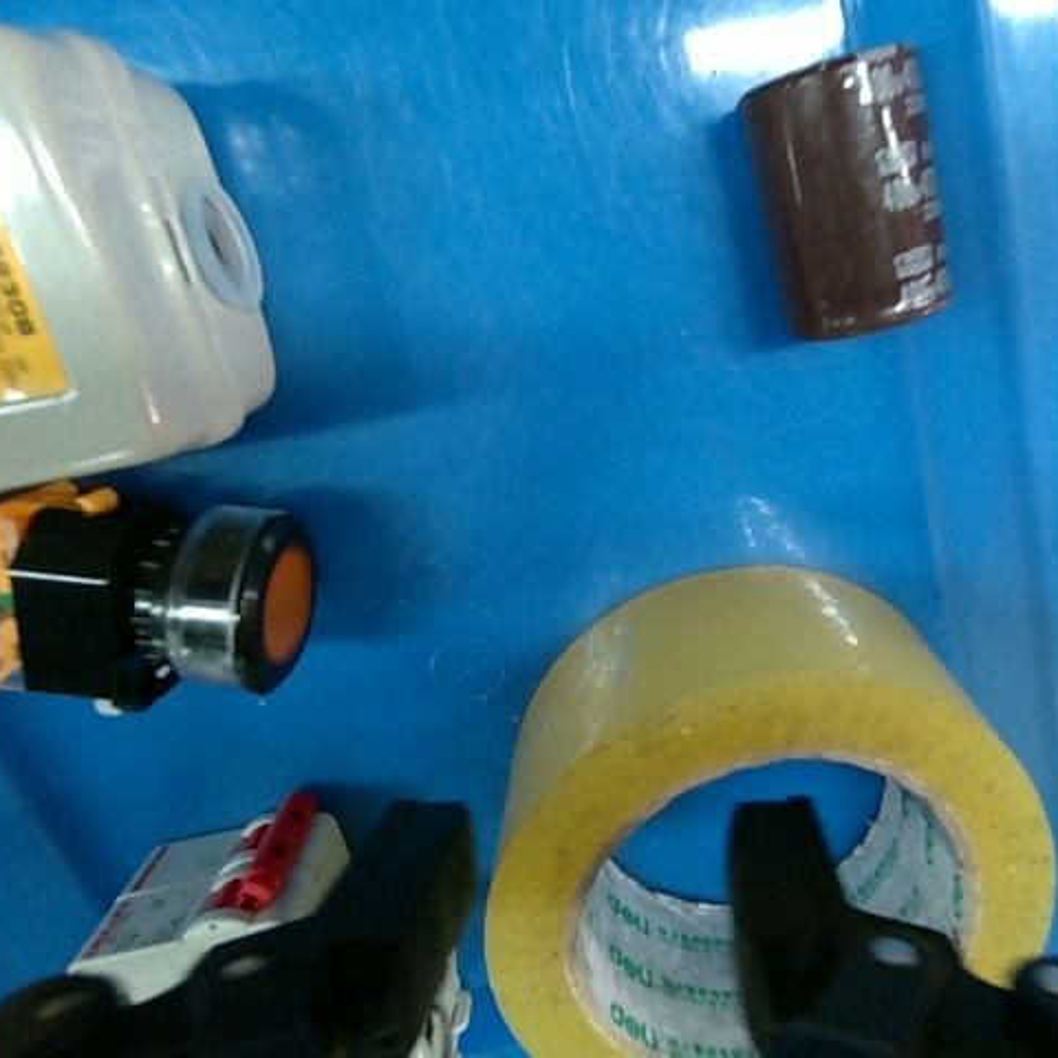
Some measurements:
Input: What's the depth to the white housing? Roughly is fine. Don't use digits.
Output: four inches
Input: I need the width of the brown capacitor. Roughly is fine. Don't use digits.
Output: one inch
